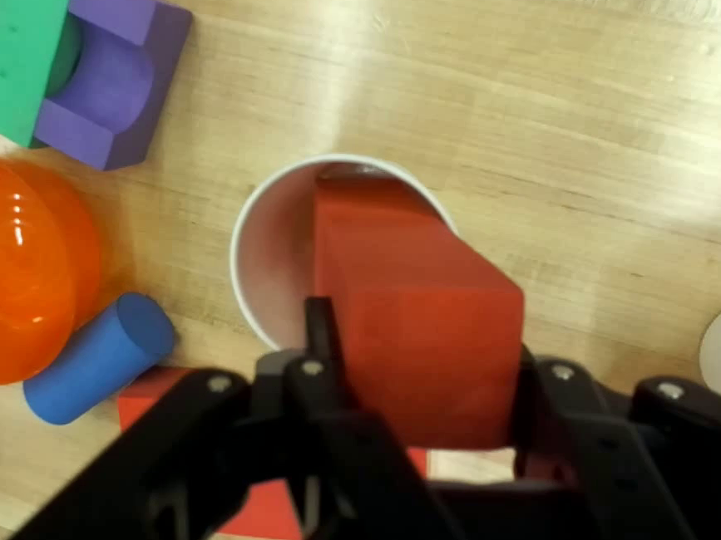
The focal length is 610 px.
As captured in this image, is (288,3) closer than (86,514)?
No

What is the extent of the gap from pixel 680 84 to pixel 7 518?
440mm

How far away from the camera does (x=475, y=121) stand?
0.896 ft

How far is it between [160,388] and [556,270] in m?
0.197

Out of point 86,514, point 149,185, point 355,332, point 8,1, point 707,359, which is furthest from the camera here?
point 149,185

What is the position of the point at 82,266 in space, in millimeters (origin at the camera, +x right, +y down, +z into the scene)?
(-134, -2, 283)

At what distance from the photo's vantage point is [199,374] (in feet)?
0.380

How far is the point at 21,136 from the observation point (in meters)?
0.262

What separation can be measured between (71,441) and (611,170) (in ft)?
1.061

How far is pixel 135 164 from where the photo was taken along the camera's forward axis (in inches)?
11.38

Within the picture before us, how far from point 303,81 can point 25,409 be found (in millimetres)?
254

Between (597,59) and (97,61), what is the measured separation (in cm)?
21.5

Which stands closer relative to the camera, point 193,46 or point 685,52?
point 685,52

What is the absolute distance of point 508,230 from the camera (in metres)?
0.284

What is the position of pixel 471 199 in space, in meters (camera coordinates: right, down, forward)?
(0.050, -0.032, 0.283)

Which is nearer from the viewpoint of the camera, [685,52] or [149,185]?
[685,52]

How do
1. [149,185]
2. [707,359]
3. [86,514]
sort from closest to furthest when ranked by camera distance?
[86,514], [707,359], [149,185]

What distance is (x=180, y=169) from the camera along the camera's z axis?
0.971ft

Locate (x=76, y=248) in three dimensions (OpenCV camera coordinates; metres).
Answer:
(-0.135, -0.010, 0.278)

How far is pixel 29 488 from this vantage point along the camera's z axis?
0.363m

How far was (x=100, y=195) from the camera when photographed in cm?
30.5

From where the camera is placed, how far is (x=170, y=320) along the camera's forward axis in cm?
31.6
